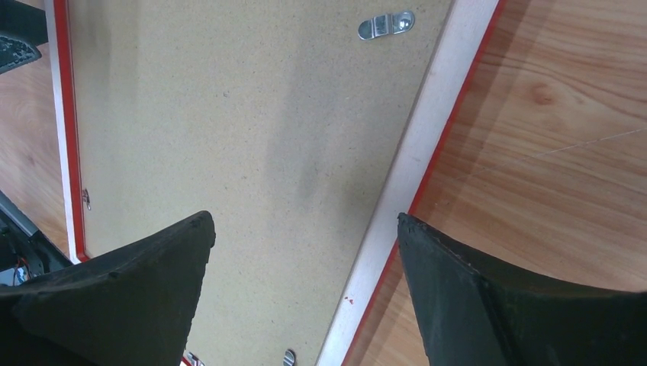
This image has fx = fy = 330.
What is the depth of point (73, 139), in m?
0.320
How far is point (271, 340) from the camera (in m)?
0.232
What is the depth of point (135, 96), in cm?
25.1
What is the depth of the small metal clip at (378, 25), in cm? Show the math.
Real size ≈ 2.5 cm
Edges: (358, 30), (414, 19)
Size in the image = √((414 - 358)² + (30 - 19)²) = 57 px
Distance = focal length · real size / size in the image = 330 · 2.5 / 57 = 14.5 cm
